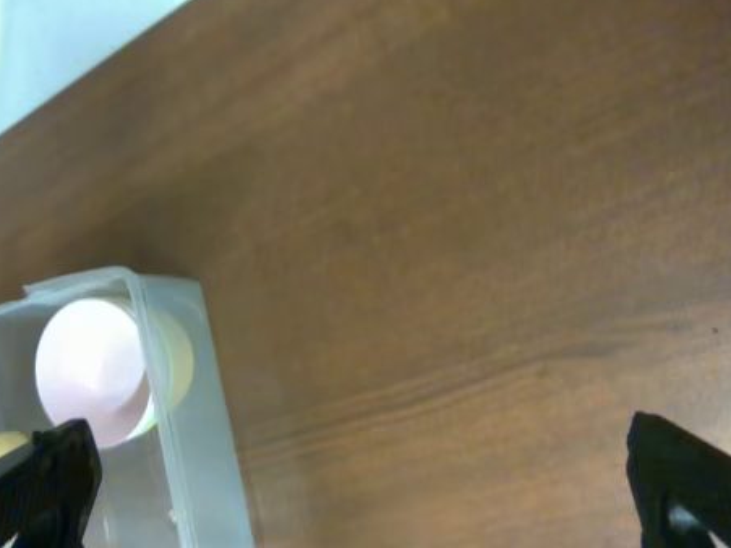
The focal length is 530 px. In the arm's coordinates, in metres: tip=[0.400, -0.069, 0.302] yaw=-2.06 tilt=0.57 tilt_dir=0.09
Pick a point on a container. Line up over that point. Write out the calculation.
Container: at (190, 456)
Where the gripper would land: (492, 320)
Gap right in the image ~ -0.229 m
Gap up in the image ~ -0.113 m
Image right, in the arm's axes = (cos(yaw), sin(yaw)) = (cos(-2.06), sin(-2.06)) = (-0.470, -0.883)
Image up, in the arm's axes = (-sin(yaw), cos(yaw)) = (0.883, -0.470)
Move = gap right * image right + gap up * image up = -0.229 * (-0.470, -0.883) + (-0.113) * (0.883, -0.470) = (0.008, 0.255) m
Goal = tip + move = (0.400, -0.069) + (0.008, 0.255) = (0.408, 0.186) m
Length of the move = sqrt(0.008**2 + 0.255**2) = 0.255 m
Lined up before moving (within 0.02 m)? 0.255 >= 0.02, so no
